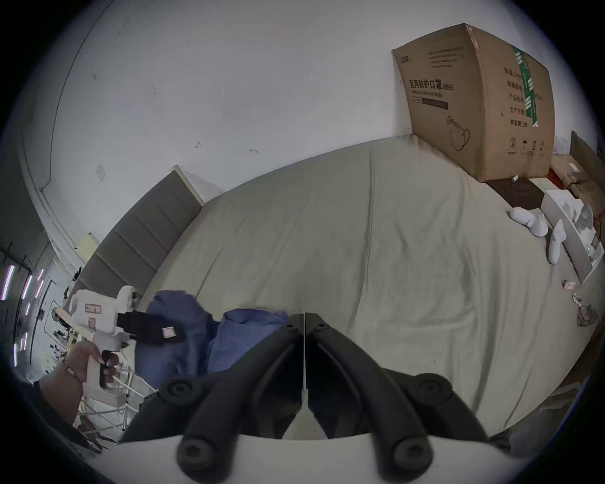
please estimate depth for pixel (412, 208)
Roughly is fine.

~39 cm.

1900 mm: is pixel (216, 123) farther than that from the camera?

No.

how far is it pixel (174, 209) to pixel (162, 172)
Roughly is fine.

~44 cm.

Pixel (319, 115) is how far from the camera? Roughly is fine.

~79 cm.

